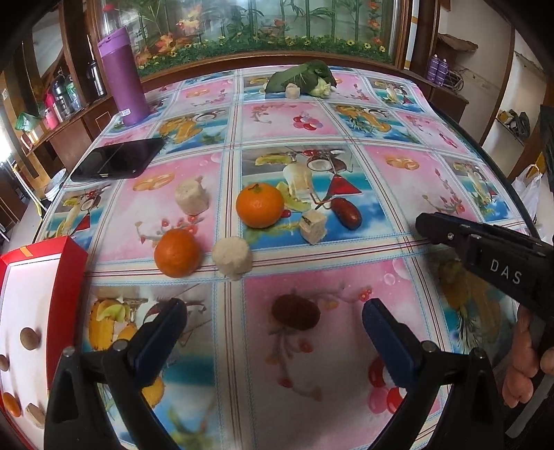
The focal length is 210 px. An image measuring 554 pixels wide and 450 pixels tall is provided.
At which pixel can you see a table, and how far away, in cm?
(433, 113), 34.5 cm

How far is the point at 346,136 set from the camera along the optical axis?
0.24 meters

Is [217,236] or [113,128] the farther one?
[113,128]

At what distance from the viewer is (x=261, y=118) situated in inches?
10.67

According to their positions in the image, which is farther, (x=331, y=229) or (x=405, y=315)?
(x=331, y=229)

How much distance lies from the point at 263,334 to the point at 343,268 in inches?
2.80

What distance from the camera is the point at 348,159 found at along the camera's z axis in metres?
0.21

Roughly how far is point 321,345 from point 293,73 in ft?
1.40

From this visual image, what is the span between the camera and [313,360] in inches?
4.35

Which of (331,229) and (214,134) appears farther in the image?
(214,134)

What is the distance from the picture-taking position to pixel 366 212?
0.17 meters

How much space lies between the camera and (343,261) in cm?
14.7

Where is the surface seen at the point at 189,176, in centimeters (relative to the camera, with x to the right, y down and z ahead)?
(-8.8, -6.5, 20.3)

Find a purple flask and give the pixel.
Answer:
[122, 77]

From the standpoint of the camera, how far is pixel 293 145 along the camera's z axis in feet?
0.74

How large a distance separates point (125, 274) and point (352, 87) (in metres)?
0.51

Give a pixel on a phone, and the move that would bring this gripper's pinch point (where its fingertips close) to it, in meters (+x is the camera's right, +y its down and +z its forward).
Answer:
(117,163), offset (-0.210, -0.136, 0.086)

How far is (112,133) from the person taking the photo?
302 mm

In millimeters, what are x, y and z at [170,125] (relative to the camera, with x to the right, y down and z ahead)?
(-168, -184, 282)
